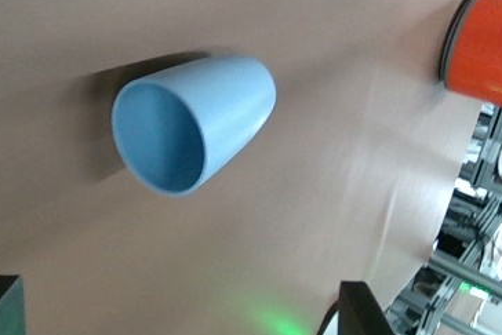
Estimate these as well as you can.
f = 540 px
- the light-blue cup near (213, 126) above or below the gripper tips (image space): above
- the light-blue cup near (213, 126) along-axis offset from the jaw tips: 15 centimeters
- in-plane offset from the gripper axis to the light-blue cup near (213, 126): right 1 centimeter, up 4 centimeters
